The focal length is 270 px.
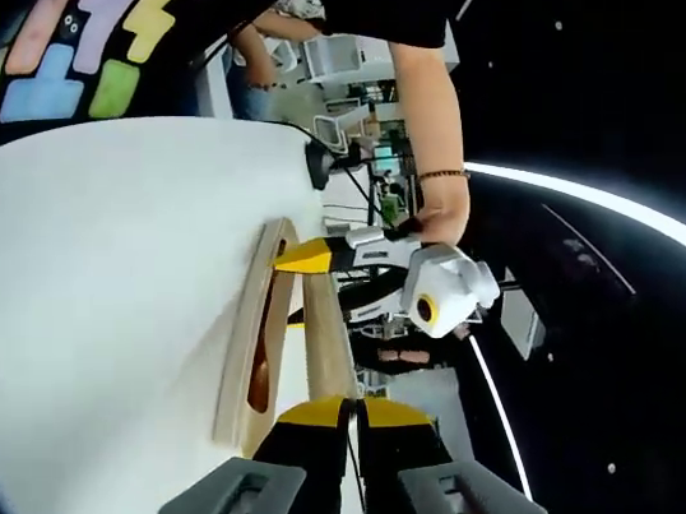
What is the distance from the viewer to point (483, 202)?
3754 millimetres

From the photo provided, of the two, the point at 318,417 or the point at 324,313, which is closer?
the point at 318,417

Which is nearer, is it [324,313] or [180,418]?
[180,418]

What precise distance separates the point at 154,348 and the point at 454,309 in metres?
0.23

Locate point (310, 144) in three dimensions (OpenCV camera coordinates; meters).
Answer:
(-0.063, -0.214, 0.479)

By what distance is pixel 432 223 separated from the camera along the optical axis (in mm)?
280

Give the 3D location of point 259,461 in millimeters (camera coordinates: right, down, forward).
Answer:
(-25, 59, 59)

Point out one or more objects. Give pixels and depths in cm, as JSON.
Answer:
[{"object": "brown utensil", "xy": [260, 380], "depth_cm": 18.4}, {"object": "case", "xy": [241, 355], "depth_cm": 17.8}, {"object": "lid", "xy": [327, 339], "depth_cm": 16.3}]

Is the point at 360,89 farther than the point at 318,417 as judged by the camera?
Yes

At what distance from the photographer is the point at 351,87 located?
14.091ft

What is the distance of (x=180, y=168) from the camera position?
15.1cm

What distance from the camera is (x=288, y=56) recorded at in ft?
2.53

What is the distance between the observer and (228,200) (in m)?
0.21

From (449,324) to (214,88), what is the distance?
0.40 m

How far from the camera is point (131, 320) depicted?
0.10 metres

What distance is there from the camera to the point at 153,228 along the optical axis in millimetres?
126

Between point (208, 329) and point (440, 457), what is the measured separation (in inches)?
6.50

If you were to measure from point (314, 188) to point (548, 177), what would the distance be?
2.69 meters
